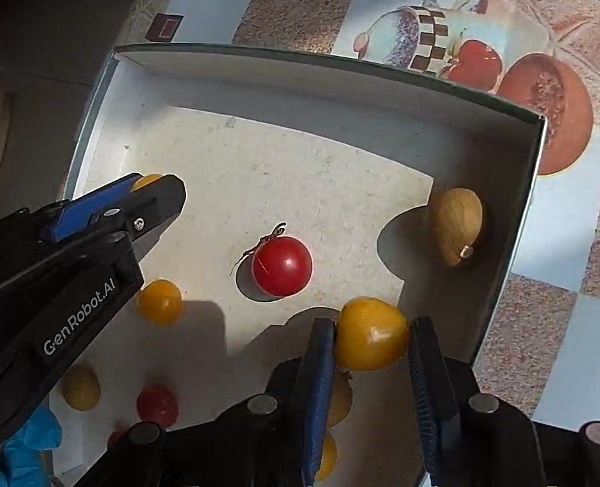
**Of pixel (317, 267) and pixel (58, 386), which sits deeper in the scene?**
pixel (58, 386)

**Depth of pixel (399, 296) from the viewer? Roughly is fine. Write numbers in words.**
fourteen centimetres

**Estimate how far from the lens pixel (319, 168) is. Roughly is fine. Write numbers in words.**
sixteen centimetres

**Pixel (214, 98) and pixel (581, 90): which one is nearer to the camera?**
pixel (581, 90)

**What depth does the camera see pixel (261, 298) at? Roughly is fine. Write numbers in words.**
seventeen centimetres

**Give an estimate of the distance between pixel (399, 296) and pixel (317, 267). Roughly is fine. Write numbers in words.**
three centimetres

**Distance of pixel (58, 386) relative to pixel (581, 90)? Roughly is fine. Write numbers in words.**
thirty-three centimetres

